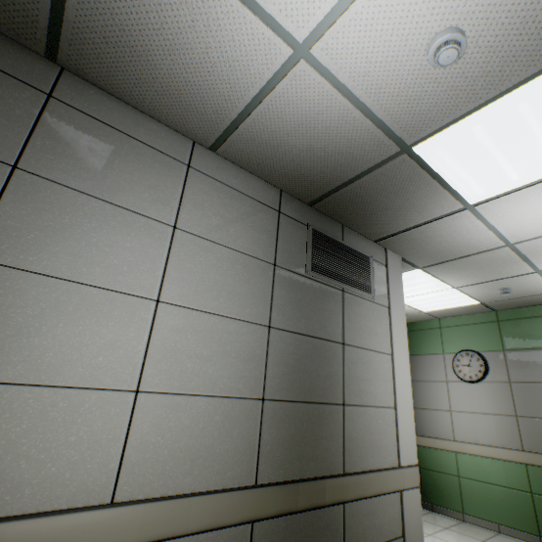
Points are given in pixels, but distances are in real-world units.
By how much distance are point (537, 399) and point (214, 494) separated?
208 inches

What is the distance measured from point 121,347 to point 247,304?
832 mm

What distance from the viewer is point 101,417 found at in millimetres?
1539

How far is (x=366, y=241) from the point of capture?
3355 mm

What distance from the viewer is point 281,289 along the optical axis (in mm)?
2438

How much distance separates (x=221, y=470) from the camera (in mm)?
1824

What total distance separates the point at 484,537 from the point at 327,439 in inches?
163

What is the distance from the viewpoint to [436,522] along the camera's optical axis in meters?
4.81

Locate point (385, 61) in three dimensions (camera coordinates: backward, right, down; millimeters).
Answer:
(-1589, 599, -1089)

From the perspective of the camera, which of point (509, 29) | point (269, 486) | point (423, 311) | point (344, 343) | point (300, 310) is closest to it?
point (509, 29)

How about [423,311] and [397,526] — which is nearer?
[397,526]

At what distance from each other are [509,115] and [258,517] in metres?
2.79

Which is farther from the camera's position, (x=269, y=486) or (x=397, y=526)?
(x=397, y=526)

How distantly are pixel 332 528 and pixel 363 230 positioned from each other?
2.49 meters

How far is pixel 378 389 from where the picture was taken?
9.39 ft

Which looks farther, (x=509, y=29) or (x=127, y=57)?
(x=127, y=57)

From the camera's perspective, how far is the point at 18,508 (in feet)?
4.27

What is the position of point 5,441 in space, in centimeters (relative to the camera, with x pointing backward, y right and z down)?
(-132, -108, 69)

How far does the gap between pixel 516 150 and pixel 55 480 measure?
10.4 feet

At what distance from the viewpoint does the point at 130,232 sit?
6.03 ft

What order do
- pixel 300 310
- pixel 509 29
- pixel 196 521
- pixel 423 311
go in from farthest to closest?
pixel 423 311 > pixel 300 310 > pixel 196 521 > pixel 509 29

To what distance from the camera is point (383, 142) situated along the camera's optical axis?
2.09 meters

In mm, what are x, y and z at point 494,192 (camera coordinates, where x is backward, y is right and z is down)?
(-2463, 1814, -638)
